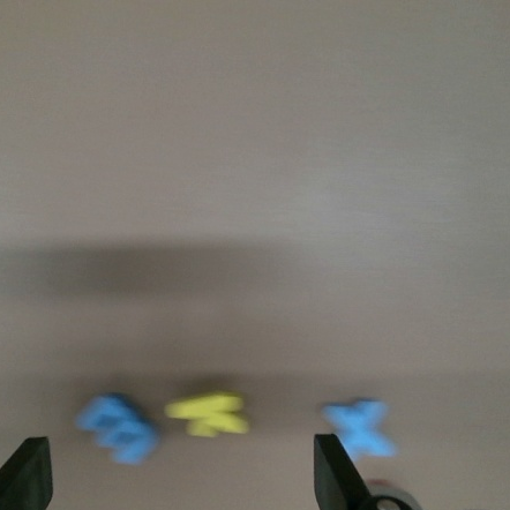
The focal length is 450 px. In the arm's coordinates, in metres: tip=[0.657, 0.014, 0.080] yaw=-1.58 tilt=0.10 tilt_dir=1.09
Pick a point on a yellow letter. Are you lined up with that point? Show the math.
Yellow letter: pixel (207, 415)
Spot straight below the gripper: (205, 376)
Error right in the image ≈ 0.002 m
Error up in the image ≈ -0.020 m
Image right, in the arm's axes = (cos(yaw), sin(yaw)) = (cos(-1.58), sin(-1.58)) = (-0.009, -1.000)
Image up, in the arm's axes = (-sin(yaw), cos(yaw)) = (1.000, -0.009)
Move = error right × image right + error up × image up = 0.002 × (-0.009, -1.000) + (-0.020) × (1.000, -0.009) = (-0.020, -0.002) m
New position = tip + move = (0.657, 0.014) + (-0.020, -0.002) = (0.637, 0.012) m
Length of the move = √((-0.020)² + (-0.002)²) = 0.02010 m
Lined up (within 0.02 m)? 0.02010 ≥ 0.02, so no
